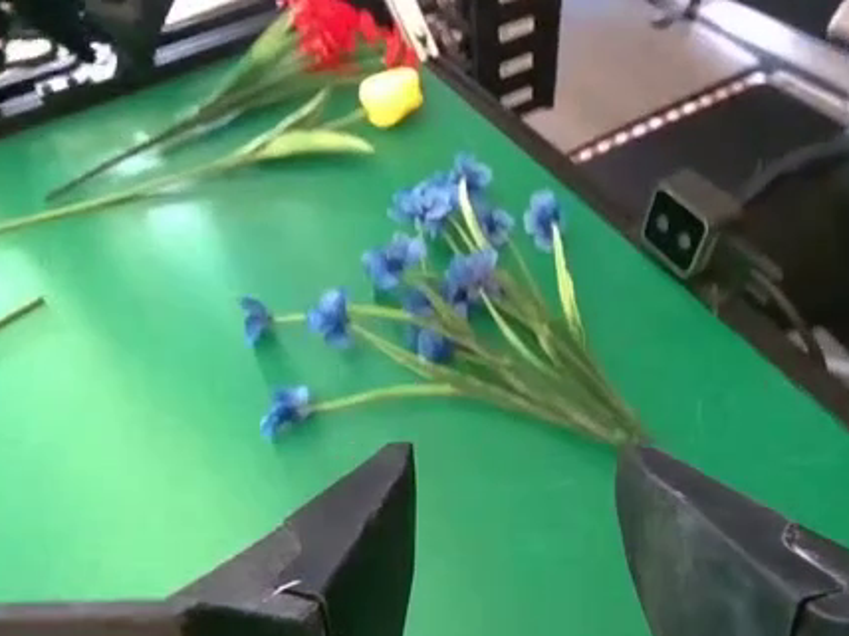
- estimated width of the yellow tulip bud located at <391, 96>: 0.046 m
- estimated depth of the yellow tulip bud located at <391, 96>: 0.492 m
